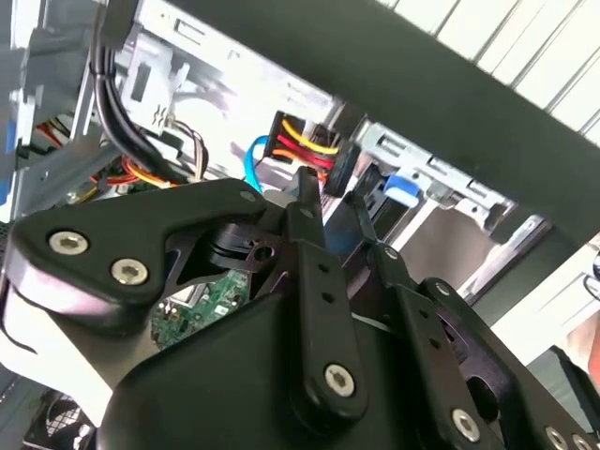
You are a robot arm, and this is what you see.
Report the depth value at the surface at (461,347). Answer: 10.5 cm
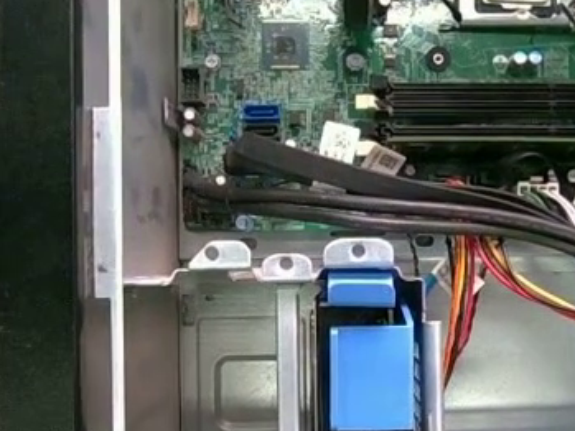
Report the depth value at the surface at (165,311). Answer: 29.3 cm
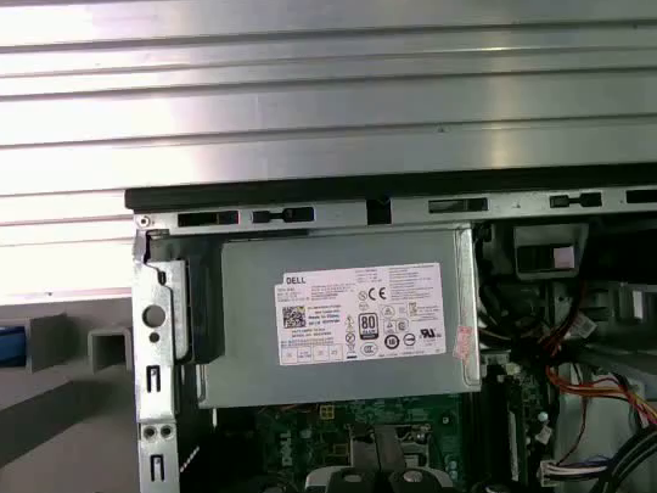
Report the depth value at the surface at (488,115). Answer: 38.8 cm
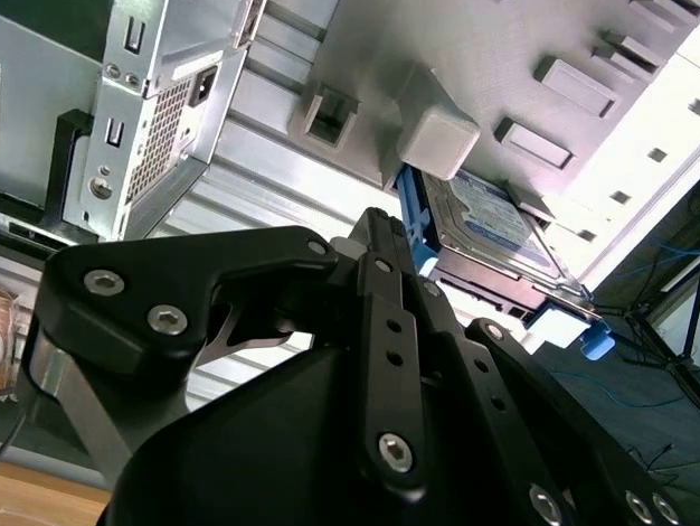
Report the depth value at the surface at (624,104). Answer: 31.6 cm
